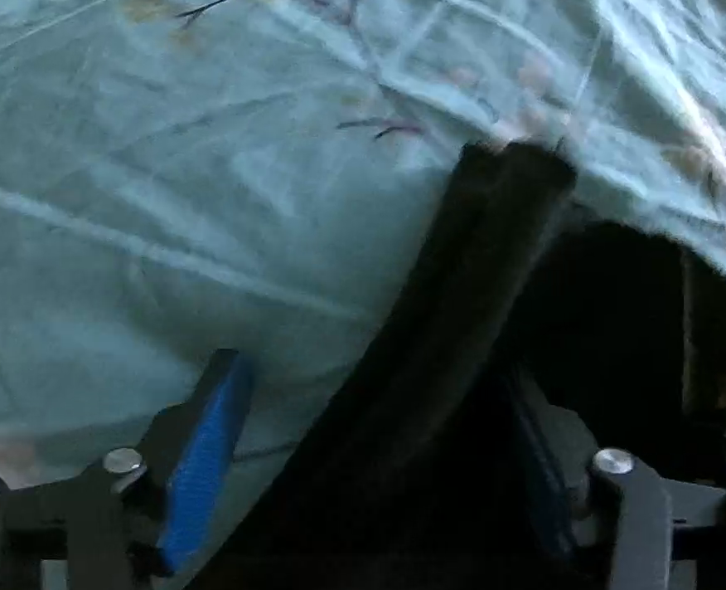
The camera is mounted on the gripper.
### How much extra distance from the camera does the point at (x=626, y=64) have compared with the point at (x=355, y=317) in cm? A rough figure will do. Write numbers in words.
Three centimetres.

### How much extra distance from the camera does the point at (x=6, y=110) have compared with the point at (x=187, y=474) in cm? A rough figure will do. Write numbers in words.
Five centimetres.

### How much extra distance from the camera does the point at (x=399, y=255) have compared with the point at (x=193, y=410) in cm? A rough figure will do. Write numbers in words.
Four centimetres.

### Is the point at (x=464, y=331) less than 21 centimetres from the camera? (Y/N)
Y.

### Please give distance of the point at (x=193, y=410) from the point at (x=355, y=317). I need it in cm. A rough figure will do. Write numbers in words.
Five centimetres.

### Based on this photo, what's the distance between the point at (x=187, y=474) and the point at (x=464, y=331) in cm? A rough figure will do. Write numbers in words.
Six centimetres.

